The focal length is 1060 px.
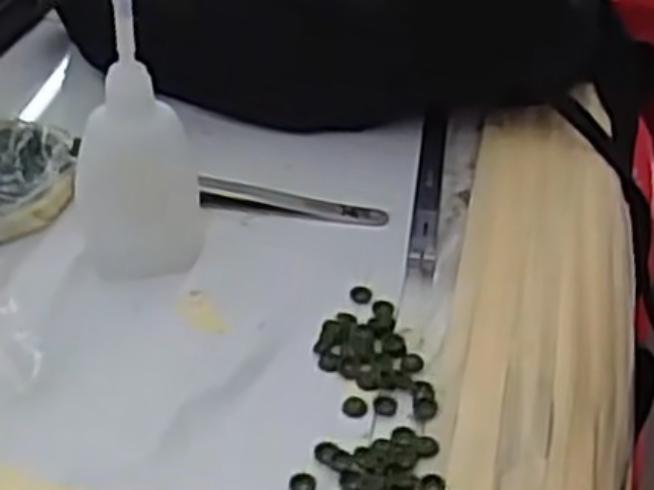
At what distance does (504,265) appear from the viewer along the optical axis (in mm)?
406

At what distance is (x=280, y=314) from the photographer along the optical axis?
38.6cm

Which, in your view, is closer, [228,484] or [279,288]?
[228,484]

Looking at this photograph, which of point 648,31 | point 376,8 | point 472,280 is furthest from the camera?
point 648,31

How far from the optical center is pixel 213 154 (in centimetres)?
45.9

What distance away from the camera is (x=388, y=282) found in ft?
1.31

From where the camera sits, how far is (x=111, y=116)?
0.36 m

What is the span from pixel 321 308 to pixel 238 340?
0.111 ft

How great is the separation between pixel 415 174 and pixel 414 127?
0.144 ft

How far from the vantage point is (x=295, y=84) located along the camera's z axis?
1.694ft

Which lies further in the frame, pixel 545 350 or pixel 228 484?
pixel 545 350

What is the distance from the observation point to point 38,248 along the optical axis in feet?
1.28

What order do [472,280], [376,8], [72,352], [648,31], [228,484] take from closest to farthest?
1. [228,484]
2. [72,352]
3. [472,280]
4. [376,8]
5. [648,31]

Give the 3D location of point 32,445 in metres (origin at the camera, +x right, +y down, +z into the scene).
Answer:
(-0.090, 0.061, 0.330)

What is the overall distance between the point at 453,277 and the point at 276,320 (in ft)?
0.23

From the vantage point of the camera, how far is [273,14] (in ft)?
1.55

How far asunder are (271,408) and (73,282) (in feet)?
0.29

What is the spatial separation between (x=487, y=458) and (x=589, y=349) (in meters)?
0.07

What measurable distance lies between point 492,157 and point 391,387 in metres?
0.15

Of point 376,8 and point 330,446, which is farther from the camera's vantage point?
point 376,8

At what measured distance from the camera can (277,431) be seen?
343 mm

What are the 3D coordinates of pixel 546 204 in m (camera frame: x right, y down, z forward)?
(0.093, -0.017, 0.444)

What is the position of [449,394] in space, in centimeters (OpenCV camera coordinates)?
(4.1, 5.0, 35.2)
